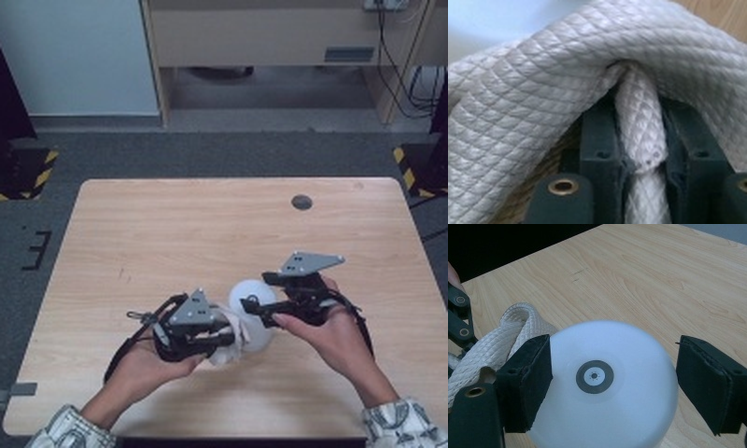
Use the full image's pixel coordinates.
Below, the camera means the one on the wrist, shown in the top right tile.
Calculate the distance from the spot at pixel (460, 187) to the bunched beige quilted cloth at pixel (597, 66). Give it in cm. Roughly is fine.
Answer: 4 centimetres.
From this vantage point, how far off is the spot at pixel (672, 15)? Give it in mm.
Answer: 83 millimetres.
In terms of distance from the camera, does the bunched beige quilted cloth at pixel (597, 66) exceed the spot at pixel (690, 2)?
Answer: No.
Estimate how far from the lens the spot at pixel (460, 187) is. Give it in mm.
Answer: 83 millimetres.
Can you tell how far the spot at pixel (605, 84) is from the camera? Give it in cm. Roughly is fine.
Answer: 9 centimetres.
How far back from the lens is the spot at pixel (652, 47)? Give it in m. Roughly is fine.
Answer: 0.08 metres.
